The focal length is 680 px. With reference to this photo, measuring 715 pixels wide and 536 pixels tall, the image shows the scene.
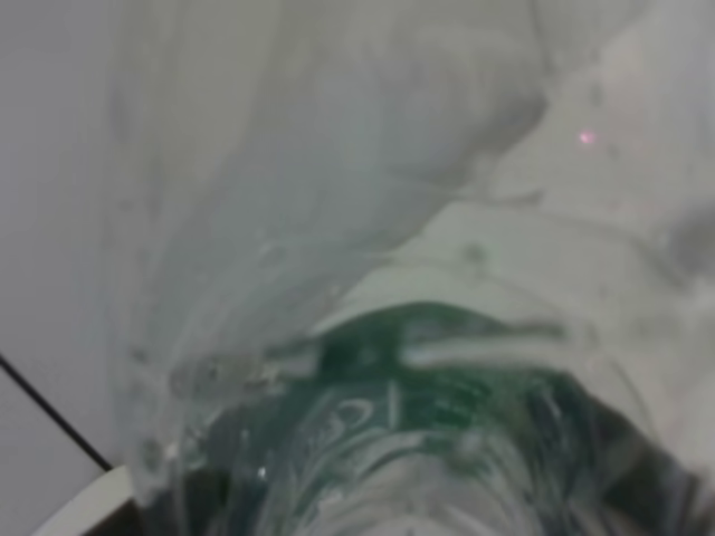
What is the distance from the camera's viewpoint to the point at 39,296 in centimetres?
37.3

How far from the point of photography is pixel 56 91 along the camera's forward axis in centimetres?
34.8

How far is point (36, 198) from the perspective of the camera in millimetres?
360

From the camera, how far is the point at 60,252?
0.37 meters

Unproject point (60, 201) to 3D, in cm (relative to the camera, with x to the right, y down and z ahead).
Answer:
(-15.7, -3.2, 36.3)

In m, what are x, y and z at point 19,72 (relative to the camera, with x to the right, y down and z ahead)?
(-0.167, -0.094, 0.340)

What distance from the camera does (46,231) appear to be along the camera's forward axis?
1.199 ft

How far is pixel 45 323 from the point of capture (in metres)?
0.38

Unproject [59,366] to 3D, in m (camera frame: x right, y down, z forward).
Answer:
(-0.164, 0.058, 0.378)

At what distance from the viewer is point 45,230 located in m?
0.36

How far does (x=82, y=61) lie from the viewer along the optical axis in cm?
34.8

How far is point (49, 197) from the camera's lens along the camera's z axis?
361mm
